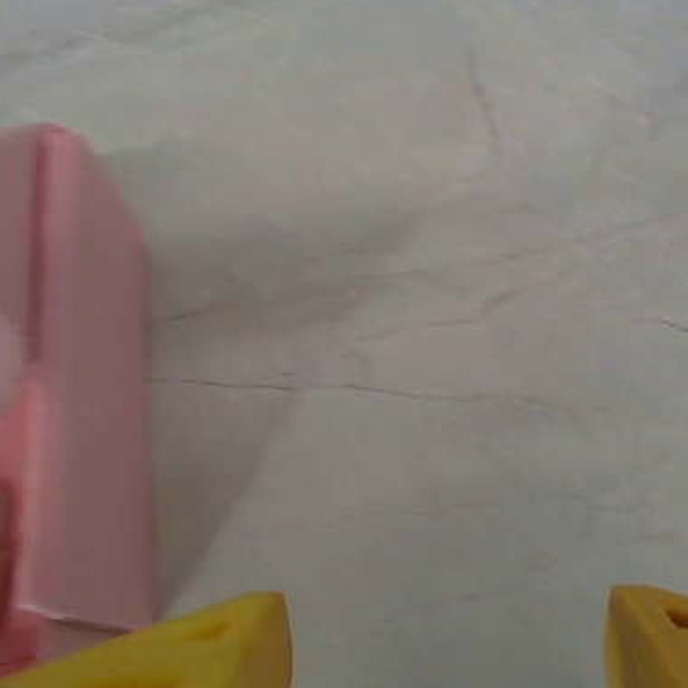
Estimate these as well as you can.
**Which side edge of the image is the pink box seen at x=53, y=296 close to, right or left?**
left

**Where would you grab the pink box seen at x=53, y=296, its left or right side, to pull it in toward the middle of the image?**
right

